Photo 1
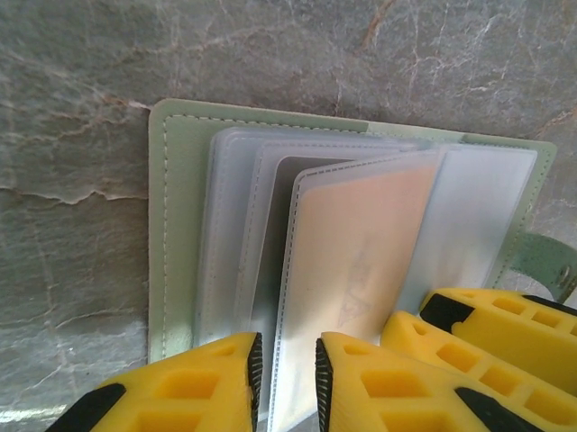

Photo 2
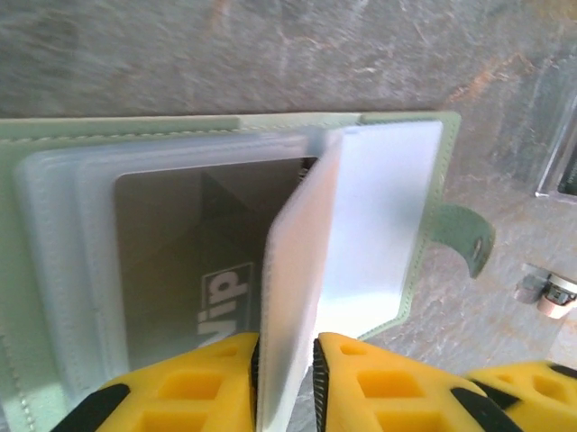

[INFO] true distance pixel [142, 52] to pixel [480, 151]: 6 inches
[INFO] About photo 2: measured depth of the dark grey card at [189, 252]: 4 inches
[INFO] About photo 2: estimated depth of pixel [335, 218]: 5 inches
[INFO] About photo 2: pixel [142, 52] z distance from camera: 3 inches
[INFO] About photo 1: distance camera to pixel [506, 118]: 5 inches
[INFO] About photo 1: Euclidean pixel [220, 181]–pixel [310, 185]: 1 inch
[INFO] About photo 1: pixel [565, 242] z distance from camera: 8 inches
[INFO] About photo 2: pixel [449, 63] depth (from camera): 5 inches
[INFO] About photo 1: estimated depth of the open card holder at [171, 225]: 4 inches
